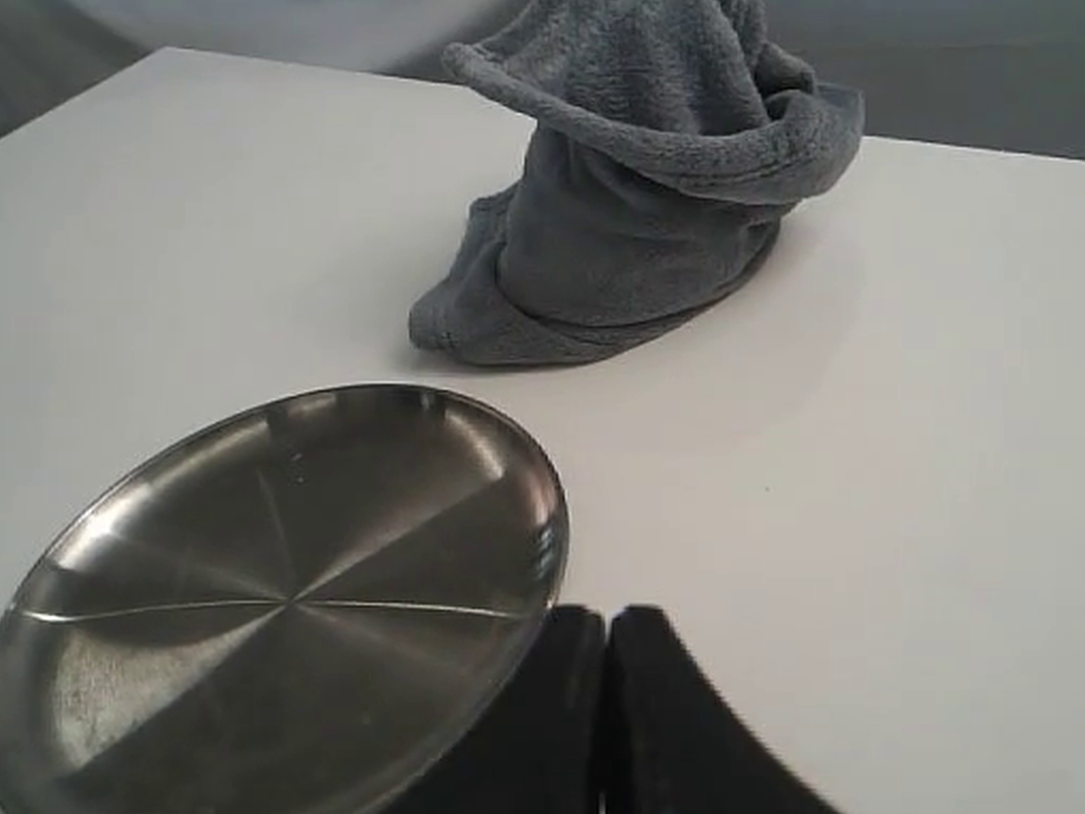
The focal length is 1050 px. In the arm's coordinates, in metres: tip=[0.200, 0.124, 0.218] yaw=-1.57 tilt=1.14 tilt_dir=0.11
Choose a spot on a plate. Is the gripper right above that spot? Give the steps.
Plate: at (265, 612)
Going straight down, the gripper lands: below the picture
Offset right in the picture ≈ -0.202 m
Offset up in the picture ≈ 0.211 m
Picture right, in the arm's axes = (cos(yaw), sin(yaw)) = (cos(-1.57), sin(-1.57)) = (0.001, -1.000)
Picture up, in the arm's axes = (-sin(yaw), cos(yaw)) = (1.000, 0.001)
Move = offset right × picture right + offset up × picture up = -0.202 × (0.001, -1.000) + 0.211 × (1.000, 0.001) = (0.211, 0.202) m
Target = tip + move = (0.200, 0.124) + (0.211, 0.202) = (0.411, 0.326) m
Distance to move = √(0.211² + 0.202²) = 0.292 m
Lined up (within 0.02 m)? 0.292 ≥ 0.02, so no
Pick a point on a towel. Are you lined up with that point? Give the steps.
Towel: at (629, 177)
Going straight down, the gripper lands: below the picture
Offset right in the picture ≈ -0.018 m
Offset up in the picture ≈ 0.377 m
Picture right, in the arm's axes = (cos(yaw), sin(yaw)) = (cos(-1.57), sin(-1.57)) = (0.001, -1.000)
Picture up, in the arm's axes = (-sin(yaw), cos(yaw)) = (1.000, 0.001)
Move = offset right × picture right + offset up × picture up = -0.018 × (0.001, -1.000) + 0.377 × (1.000, 0.001) = (0.377, 0.018) m
Target = tip + move = (0.200, 0.124) + (0.377, 0.018) = (0.577, 0.142) m
Distance to move = √(0.377² + 0.018²) = 0.377 m
Lined up (within 0.02 m)? 0.377 ≥ 0.02, so no
